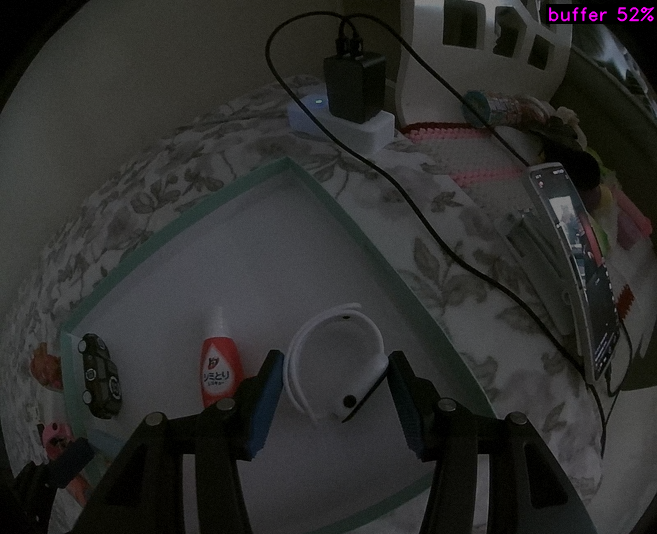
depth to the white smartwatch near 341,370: 6 inches
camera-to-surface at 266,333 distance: 6 inches
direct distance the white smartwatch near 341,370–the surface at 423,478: 3 inches
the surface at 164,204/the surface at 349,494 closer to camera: the surface at 349,494
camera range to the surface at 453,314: 6 inches
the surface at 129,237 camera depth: 8 inches
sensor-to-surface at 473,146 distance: 9 inches
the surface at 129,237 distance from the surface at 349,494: 12 inches
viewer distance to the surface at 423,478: 4 inches
